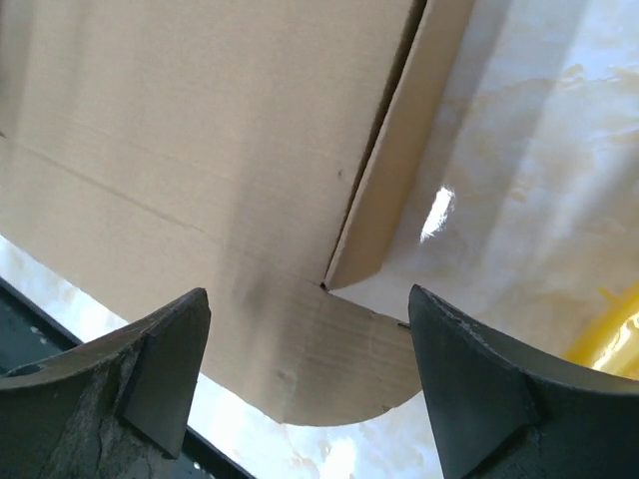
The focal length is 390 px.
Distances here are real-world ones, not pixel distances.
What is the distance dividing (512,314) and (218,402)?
188mm

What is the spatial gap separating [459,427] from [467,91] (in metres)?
0.143

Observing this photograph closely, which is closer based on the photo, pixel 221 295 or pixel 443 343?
pixel 443 343

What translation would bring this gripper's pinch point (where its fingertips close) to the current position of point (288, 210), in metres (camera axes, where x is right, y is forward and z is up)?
(-0.008, 0.001, 0.033)

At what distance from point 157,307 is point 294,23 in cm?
14.0

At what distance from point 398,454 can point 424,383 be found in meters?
0.096

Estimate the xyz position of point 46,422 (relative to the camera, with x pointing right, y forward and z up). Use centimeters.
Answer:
(-4.1, 5.8, -2.7)

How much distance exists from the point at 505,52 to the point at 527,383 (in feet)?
0.505

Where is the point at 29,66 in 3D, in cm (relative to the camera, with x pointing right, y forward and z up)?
(-16.3, 21.7, 9.9)

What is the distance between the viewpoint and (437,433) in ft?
0.382

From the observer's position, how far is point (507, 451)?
0.247ft

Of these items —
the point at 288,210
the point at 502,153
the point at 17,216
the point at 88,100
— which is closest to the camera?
the point at 288,210

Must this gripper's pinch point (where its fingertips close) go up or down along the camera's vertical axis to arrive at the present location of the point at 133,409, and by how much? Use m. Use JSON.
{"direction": "down", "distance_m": 0.017}

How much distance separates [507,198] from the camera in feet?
0.565

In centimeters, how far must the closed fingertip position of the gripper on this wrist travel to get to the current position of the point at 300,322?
1.2

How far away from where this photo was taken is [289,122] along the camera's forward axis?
0.482 ft

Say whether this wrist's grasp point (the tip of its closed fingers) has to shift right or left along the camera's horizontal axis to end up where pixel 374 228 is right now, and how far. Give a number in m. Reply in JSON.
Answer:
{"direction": "right", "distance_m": 0.027}

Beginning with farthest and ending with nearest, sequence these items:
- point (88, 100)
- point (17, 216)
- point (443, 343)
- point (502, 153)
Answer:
point (17, 216) → point (88, 100) → point (502, 153) → point (443, 343)

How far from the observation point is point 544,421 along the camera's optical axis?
0.064m

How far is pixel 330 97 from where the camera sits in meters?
0.138

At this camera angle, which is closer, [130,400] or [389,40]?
[130,400]

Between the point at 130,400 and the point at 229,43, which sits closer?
the point at 130,400

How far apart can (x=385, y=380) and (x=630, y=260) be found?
108 mm

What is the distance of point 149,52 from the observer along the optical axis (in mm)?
177

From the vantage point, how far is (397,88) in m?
0.131

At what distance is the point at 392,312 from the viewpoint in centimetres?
19.9

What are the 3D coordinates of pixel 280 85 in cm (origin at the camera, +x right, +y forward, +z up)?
(-1.5, 14.7, 6.0)
